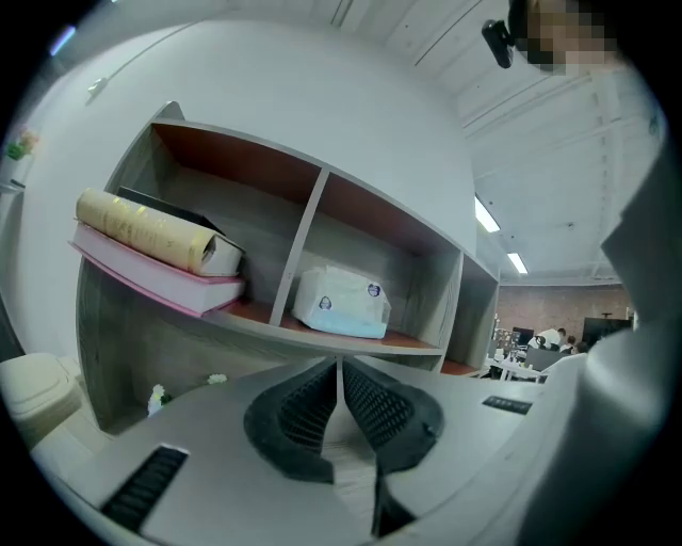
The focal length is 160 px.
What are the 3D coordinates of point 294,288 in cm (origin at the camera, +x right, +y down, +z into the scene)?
(-8.8, 3.0, 29.6)

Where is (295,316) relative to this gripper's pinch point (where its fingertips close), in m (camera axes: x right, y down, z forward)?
(-0.076, 0.011, 0.120)

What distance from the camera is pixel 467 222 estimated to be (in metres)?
0.554

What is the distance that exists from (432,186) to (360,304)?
507 millimetres

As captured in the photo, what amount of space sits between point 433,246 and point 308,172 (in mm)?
287

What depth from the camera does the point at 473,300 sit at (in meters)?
0.440

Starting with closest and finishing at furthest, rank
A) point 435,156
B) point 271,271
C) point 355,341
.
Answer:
point 355,341, point 271,271, point 435,156

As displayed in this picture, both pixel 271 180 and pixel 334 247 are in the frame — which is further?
pixel 334 247

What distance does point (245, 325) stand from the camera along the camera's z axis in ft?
0.504

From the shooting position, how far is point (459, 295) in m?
0.489

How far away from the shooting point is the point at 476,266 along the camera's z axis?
0.328m

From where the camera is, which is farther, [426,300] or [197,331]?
[426,300]

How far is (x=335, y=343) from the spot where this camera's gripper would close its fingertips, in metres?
0.088

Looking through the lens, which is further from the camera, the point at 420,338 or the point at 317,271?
the point at 420,338

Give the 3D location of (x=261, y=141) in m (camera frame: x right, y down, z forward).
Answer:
(-0.104, -0.172, 0.162)

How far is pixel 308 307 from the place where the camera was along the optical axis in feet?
0.668

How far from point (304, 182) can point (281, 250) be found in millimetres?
127

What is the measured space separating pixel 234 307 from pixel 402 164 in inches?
21.86

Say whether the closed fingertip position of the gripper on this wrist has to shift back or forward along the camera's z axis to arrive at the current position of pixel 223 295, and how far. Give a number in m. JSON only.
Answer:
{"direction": "forward", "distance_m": 0.049}

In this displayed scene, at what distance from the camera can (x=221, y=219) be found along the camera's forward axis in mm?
249

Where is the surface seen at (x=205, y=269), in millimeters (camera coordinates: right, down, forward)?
(-126, -3, 122)

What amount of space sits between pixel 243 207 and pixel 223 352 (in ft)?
0.907

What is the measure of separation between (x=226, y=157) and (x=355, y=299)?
30.7 centimetres

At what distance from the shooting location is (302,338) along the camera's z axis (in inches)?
6.90

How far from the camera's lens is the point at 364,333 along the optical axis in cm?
22.6

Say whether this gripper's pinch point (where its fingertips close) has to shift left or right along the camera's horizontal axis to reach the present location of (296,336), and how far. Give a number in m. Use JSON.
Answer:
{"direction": "left", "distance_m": 0.059}

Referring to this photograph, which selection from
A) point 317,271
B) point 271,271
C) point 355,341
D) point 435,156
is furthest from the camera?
point 435,156
